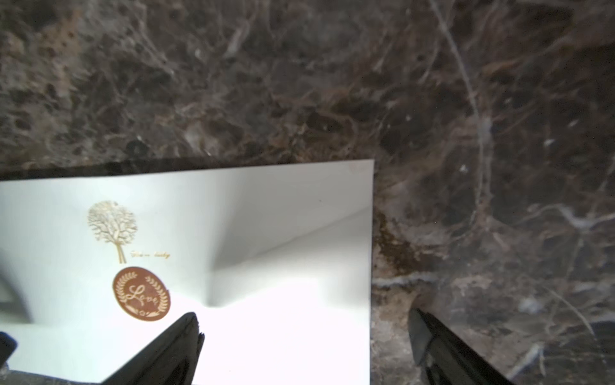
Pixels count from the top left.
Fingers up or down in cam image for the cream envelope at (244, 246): Up.
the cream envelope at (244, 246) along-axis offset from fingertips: 0.016 metres.
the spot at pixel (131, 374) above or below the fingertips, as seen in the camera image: Below.
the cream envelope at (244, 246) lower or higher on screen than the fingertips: Higher.
